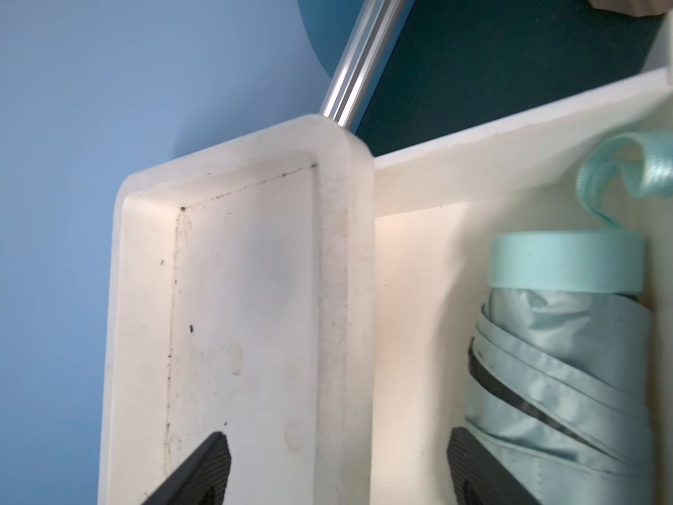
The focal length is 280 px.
### Depth estimate for the point at (237,283), please. Measure in cm. Format: JSON
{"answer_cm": 17.9}

### Judge whether the point at (606,474) lies more than 20 centimeters away from the camera. Format: JSON
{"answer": false}

### Judge whether the point at (350,52) lies more than 80 centimeters away from the camera. Format: JSON
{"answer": false}

### Which lies at the greater depth: the point at (264,186) or the point at (53,198)? Format: JSON
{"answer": "point at (53,198)"}

### Is it the case that the point at (615,99) lies farther from the camera than the point at (278,154)? Format: JSON
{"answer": false}

